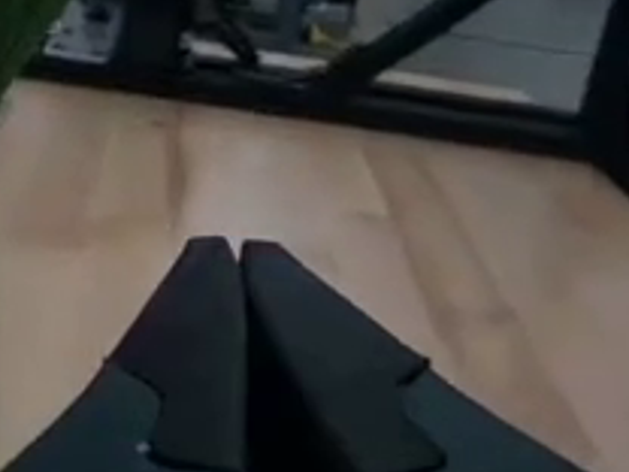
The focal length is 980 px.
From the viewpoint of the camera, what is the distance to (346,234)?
600 mm

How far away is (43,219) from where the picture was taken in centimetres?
53.1

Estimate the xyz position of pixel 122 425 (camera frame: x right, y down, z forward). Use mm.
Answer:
(-13, 13, 67)

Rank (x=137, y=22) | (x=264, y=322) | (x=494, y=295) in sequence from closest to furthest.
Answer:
(x=264, y=322), (x=494, y=295), (x=137, y=22)

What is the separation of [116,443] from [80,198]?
20.39 inches

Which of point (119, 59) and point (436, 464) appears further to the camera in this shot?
point (119, 59)

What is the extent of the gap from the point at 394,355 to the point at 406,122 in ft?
2.389

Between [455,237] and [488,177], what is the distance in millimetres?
128

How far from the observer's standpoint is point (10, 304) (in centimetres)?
44.9

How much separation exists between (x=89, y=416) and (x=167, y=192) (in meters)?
0.540

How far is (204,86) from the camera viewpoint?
30.11 inches

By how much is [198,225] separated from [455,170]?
0.803 feet

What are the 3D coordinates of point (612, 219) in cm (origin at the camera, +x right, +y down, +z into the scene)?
(20.2, -1.4, 71.7)

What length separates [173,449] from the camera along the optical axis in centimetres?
6.4

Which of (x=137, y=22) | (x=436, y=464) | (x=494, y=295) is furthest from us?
(x=137, y=22)

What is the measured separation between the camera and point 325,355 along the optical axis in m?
0.080

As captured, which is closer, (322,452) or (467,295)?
(322,452)

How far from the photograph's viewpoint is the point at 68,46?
2.480ft

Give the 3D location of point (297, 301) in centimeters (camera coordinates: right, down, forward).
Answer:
(-0.2, 0.6, 9.1)

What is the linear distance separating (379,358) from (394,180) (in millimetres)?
627

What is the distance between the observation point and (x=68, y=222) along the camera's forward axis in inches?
21.18

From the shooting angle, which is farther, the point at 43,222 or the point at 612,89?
the point at 612,89

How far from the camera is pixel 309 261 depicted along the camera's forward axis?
1.823 ft
